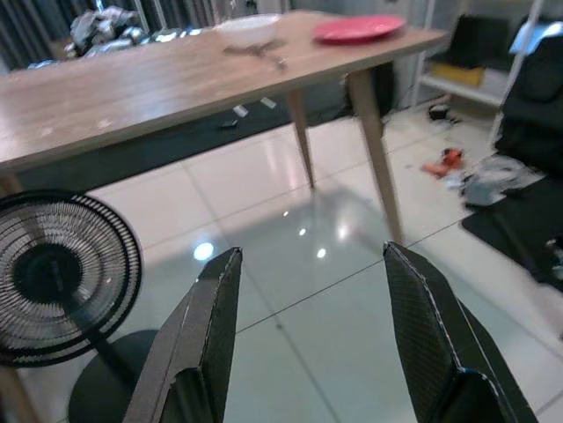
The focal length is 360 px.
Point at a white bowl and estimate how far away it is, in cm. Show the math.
Location: (241, 33)
Edge pixels: (221, 36), (276, 27)
Span in pixels = sqrt((276 - 221)^2 + (36 - 27)^2) = 56 px
Real span: about 11.7 cm
Distance from the camera = focal length * real span / span in pixels = 360 * 11.7 / 56 = 75.2 cm
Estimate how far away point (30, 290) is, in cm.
60.5
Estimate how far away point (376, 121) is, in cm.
81.2
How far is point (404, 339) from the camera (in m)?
0.09
